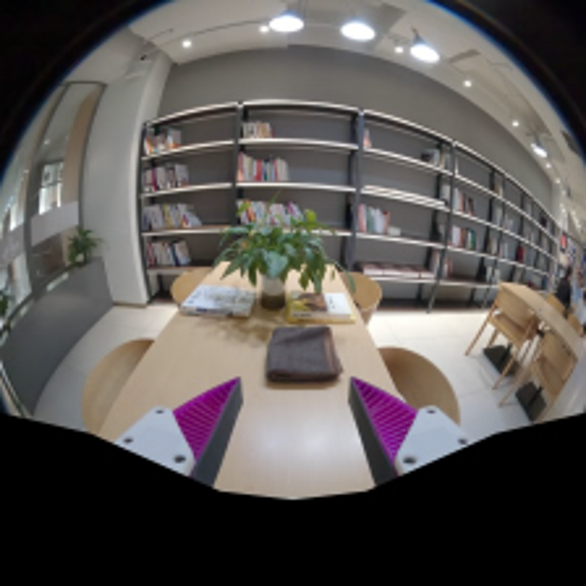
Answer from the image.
> Can you measure pixel (226, 200) to pixel (221, 158)?
a: 0.45 m
b: 0.98 m
a: 0.45 m
> Is pixel (469, 383) more distant from the camera than 0.6 m?
a: No
b: Yes
b: Yes
> Is it the case that pixel (205, 385) is closer to the camera than pixel (226, 200)?
a: Yes
b: No
a: Yes
> What's the as-the-crow-flies distance from pixel (228, 474) to pixel (469, 383)?
a: 1.91 m
b: 4.22 m
c: 2.83 m
a: 1.91 m
> From where this photo was taken, how far away is pixel (221, 158)?
a: 1.90 m
b: 1.25 m
a: 1.90 m
> Can you tell how much farther the camera is from pixel (341, 247) than from pixel (228, 474)?
a: 1.38 m
b: 2.06 m
b: 2.06 m
